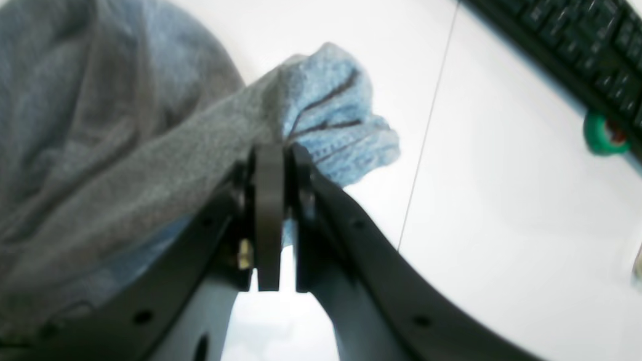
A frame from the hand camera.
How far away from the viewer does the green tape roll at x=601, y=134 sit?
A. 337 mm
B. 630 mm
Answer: A
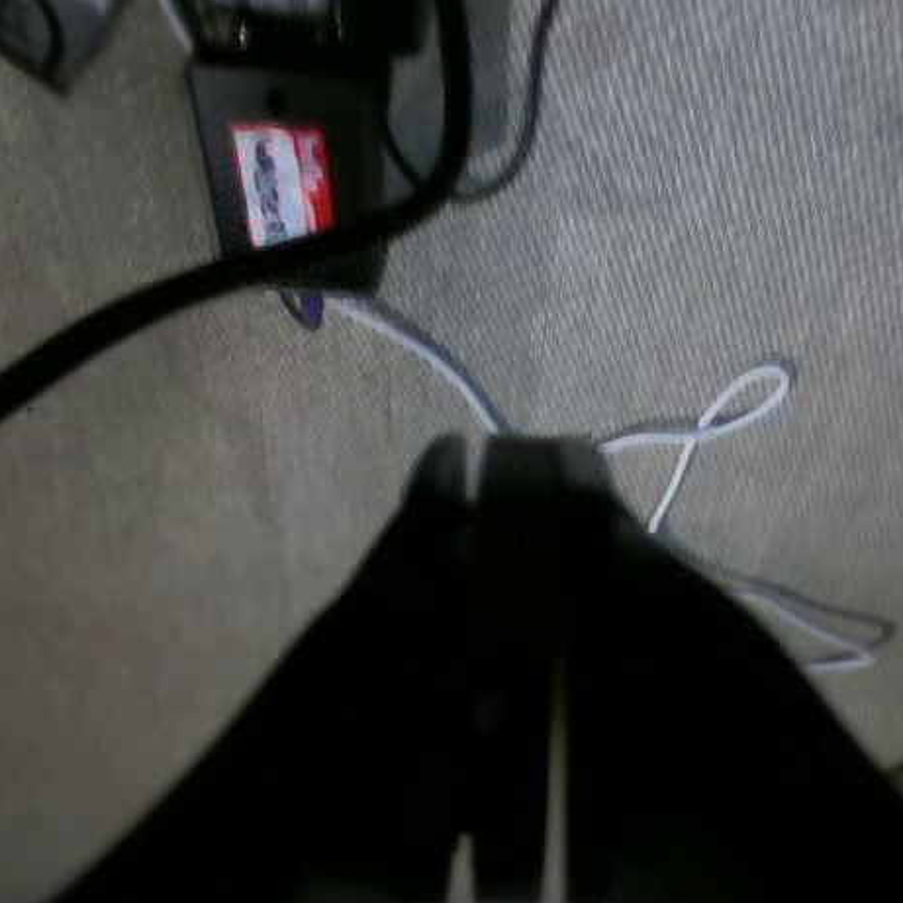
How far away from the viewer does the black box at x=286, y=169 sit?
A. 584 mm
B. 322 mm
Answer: A
